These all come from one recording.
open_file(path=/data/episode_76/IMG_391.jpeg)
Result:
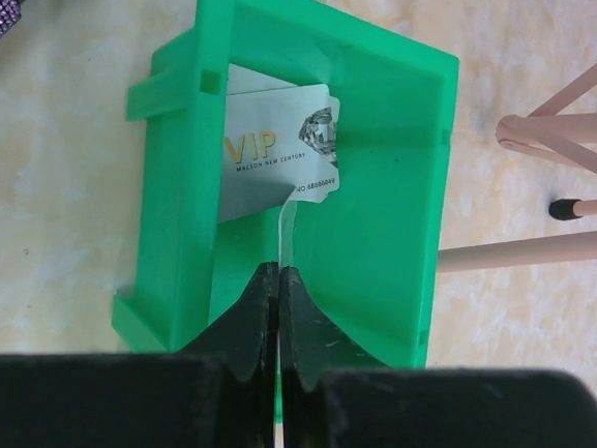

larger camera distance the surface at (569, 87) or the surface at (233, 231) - The surface at (569, 87).
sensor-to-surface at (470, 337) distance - 370 mm.
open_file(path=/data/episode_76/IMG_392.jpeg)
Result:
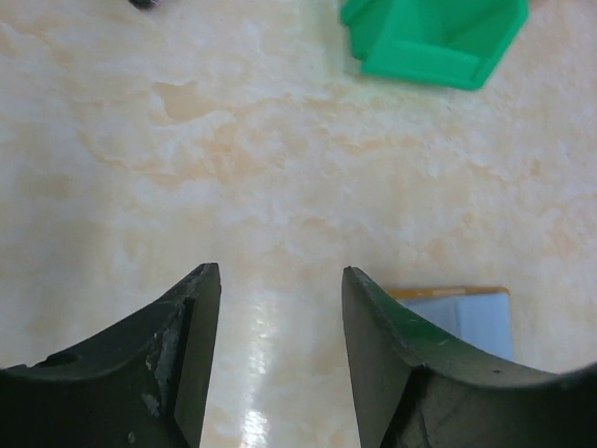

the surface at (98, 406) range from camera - 53 mm.
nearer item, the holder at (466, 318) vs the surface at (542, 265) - The holder at (466, 318).
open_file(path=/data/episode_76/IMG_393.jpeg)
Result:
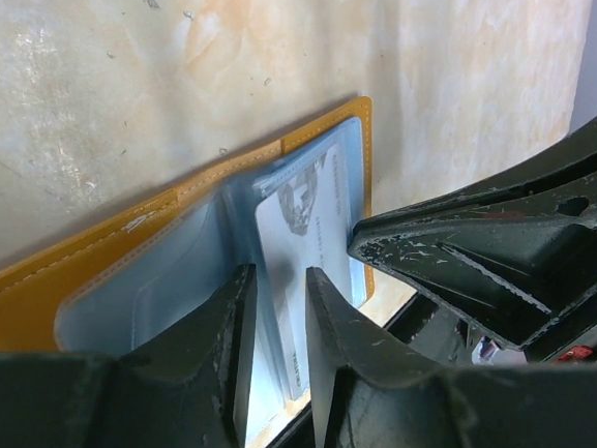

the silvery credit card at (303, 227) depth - 161 mm.
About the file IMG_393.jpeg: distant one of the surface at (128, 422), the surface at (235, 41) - The surface at (235, 41).
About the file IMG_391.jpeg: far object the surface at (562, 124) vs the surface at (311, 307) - The surface at (562, 124).
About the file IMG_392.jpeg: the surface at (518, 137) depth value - 444 mm.
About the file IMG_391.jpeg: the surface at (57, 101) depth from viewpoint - 174 mm.
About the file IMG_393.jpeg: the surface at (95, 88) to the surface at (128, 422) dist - 84 mm.
